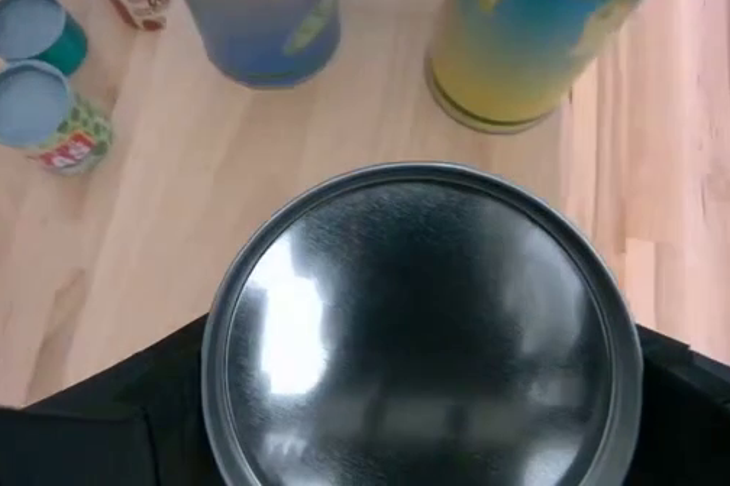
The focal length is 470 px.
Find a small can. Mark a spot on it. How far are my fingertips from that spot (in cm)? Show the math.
Where the fingertips would meet: pixel (405, 309), depth ≈ 10.9 cm
Small can: pixel (36, 116), depth ≈ 31.9 cm
Ahead = object depth - fingertip depth = 31.9 - 10.9 = 21.0 cm
Right of the fingertips ≈ -23.2 cm
Down from the fingertips ≈ -9.6 cm
Total distance = √(ahead² + right² + down²) = √(21.0² + (-23.2)² + (-9.6)²) = 32.7 cm
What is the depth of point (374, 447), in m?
0.07
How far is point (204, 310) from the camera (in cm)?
19.4
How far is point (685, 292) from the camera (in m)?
0.35
